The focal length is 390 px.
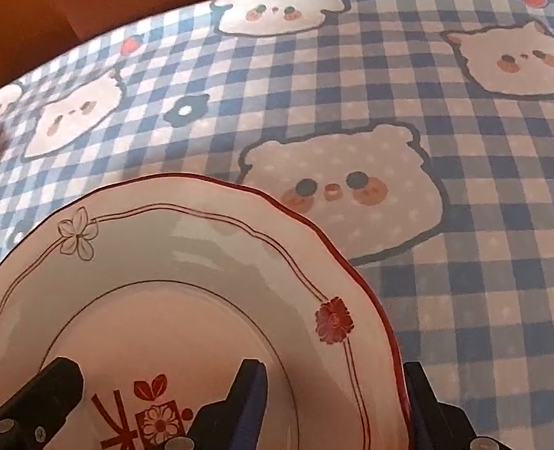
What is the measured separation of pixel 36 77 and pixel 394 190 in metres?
0.390

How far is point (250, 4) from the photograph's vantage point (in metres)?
0.282

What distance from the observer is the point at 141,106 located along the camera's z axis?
10.06 inches

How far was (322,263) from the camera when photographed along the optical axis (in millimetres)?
115

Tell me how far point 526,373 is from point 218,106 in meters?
0.216

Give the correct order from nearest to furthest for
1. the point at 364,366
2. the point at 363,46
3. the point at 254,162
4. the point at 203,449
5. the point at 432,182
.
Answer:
the point at 203,449
the point at 364,366
the point at 432,182
the point at 254,162
the point at 363,46

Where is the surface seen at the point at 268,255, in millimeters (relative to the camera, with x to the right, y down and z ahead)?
(-3, 10, 125)

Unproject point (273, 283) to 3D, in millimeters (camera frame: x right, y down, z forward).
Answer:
(-1, 18, 123)

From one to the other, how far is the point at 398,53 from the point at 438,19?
56mm

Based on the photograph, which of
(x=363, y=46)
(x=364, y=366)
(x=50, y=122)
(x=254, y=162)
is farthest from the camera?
(x=50, y=122)

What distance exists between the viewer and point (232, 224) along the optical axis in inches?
5.19

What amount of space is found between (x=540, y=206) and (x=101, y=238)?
192 mm

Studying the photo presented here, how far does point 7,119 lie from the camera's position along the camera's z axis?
0.322 meters

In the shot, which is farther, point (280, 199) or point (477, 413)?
point (280, 199)

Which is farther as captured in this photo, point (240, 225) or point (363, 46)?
point (363, 46)

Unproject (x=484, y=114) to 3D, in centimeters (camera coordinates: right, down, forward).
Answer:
(11.0, -6.4, 18.7)

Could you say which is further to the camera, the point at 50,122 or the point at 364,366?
the point at 50,122

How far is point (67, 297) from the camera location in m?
0.142

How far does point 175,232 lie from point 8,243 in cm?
17.7

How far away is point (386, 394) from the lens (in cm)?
9.0

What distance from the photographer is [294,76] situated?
23.1 cm

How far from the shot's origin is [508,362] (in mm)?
126
